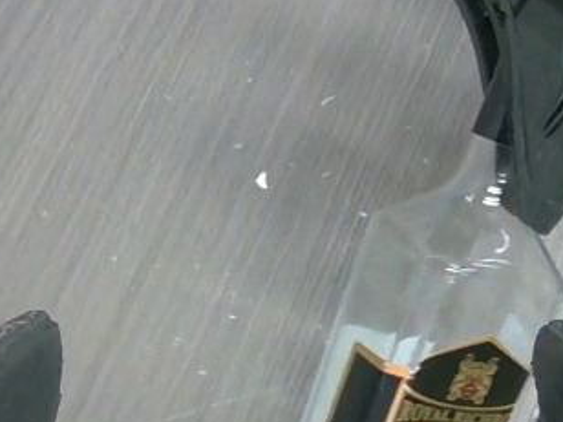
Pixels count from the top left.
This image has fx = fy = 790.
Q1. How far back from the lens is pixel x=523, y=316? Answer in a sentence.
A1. The depth is 28.9 cm.

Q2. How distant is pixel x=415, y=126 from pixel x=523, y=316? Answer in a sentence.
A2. It's about 20.6 cm.

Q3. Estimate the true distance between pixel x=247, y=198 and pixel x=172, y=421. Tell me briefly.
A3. ~13.4 cm

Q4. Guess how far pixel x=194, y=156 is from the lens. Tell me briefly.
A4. 48.1 cm, roughly.

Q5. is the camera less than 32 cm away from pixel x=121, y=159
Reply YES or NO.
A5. NO

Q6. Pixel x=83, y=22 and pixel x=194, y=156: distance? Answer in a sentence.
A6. I'd say 12.4 cm.

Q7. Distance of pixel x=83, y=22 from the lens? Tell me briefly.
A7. 52.0 cm.

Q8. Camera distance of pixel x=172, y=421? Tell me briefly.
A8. 42.8 cm from the camera.

